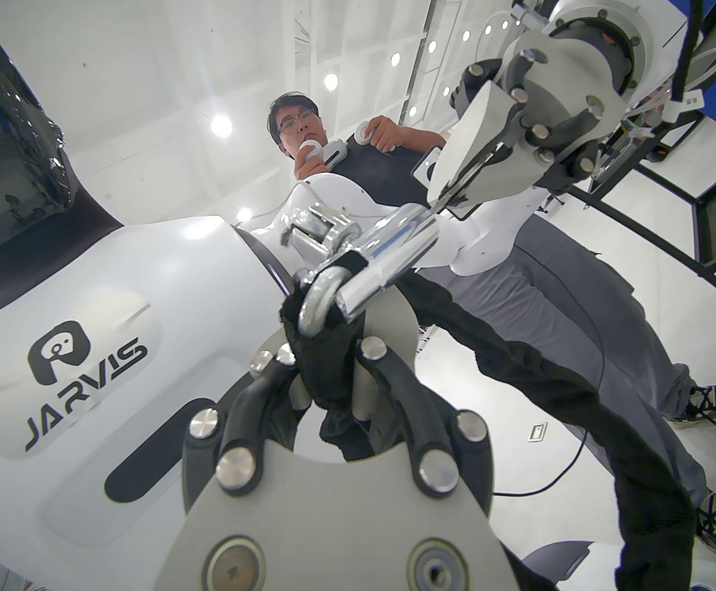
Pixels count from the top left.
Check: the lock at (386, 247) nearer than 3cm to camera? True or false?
False.

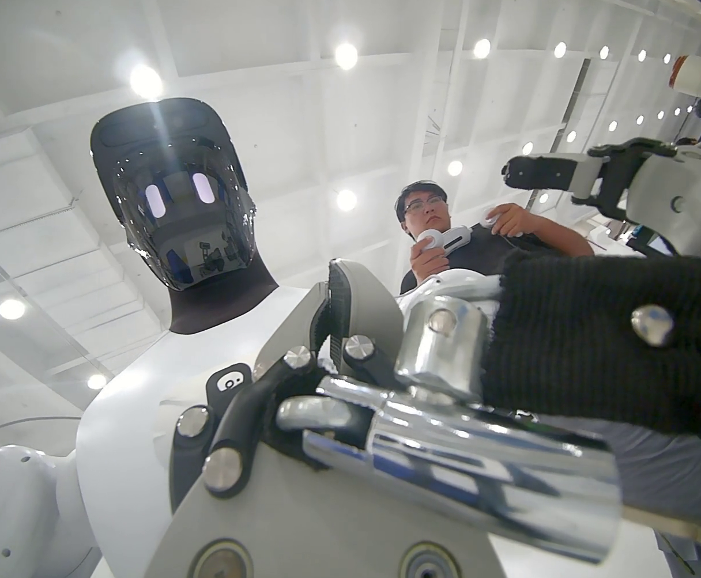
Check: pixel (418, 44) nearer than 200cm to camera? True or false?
False.

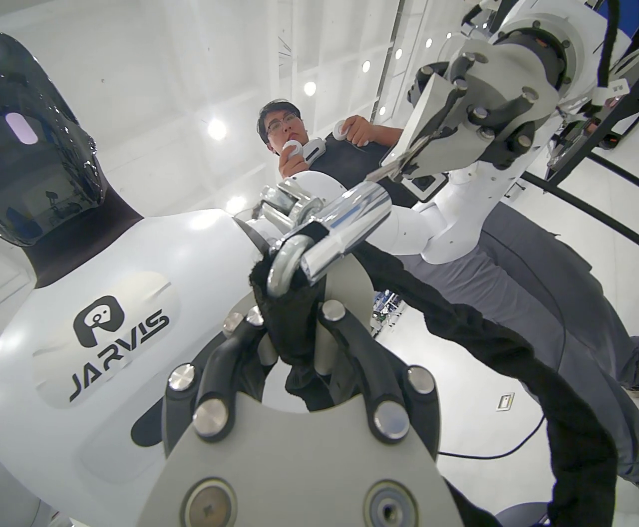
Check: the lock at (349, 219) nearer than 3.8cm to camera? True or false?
False.

